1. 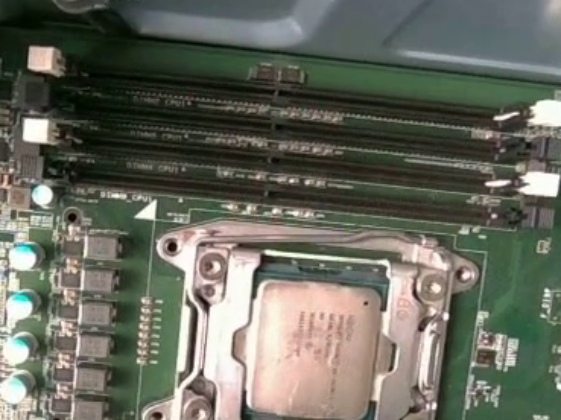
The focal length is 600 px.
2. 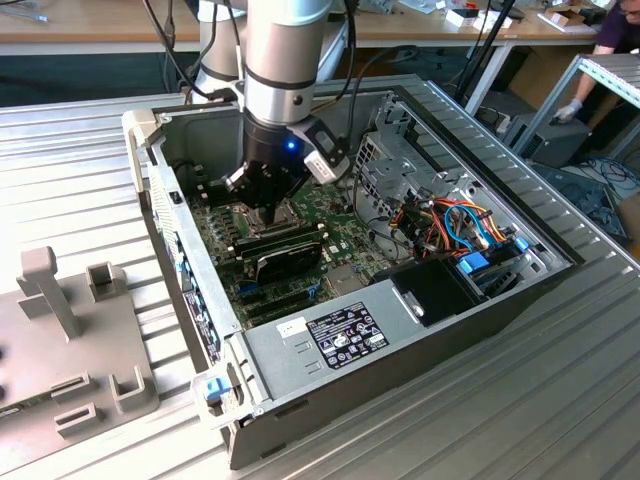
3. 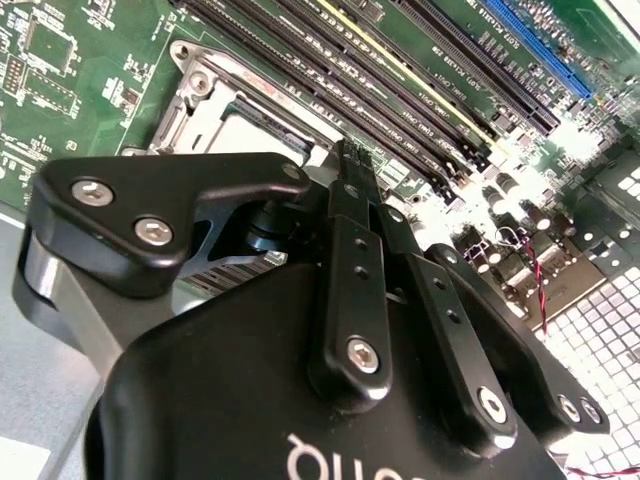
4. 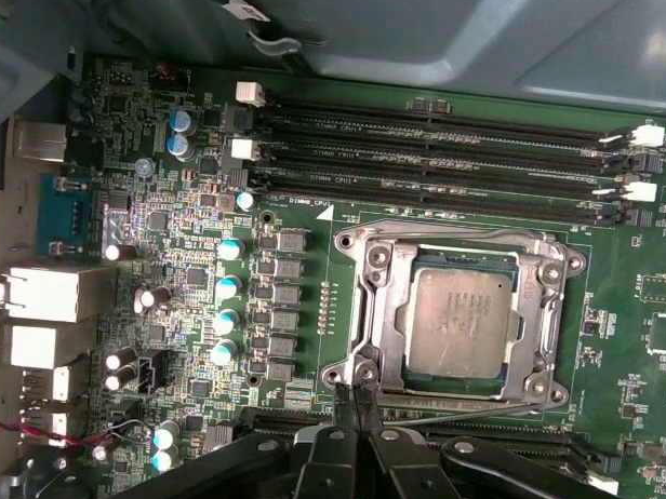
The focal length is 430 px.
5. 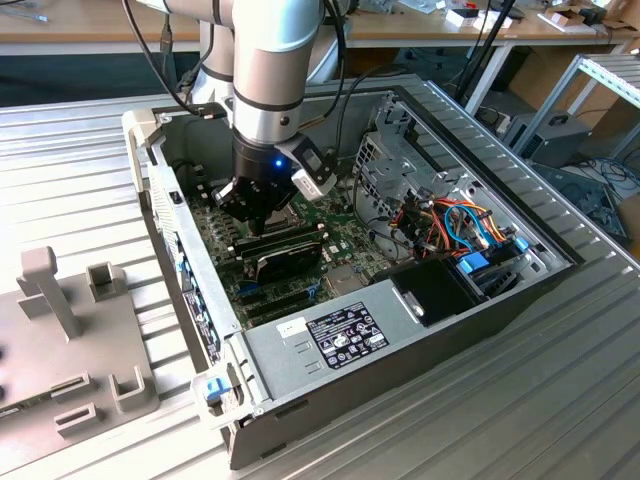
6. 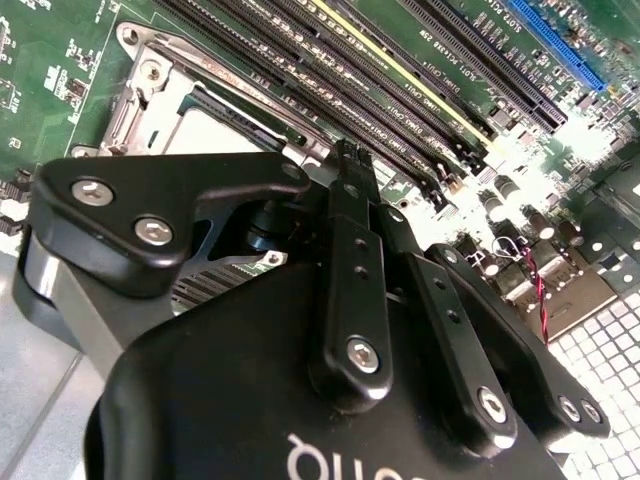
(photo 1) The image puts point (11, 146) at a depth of 184 mm.
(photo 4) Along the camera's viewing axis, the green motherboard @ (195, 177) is 172 mm out.
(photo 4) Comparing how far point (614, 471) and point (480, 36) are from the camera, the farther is point (614, 471).
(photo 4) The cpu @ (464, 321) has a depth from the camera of 169 mm.
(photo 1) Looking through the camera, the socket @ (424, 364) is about 195 mm away.
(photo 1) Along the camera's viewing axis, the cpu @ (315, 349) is 189 mm out.
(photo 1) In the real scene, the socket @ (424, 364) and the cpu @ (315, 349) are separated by 36 mm, point to point.
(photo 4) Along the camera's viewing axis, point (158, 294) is 166 mm out.
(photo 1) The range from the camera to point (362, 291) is 191 mm.
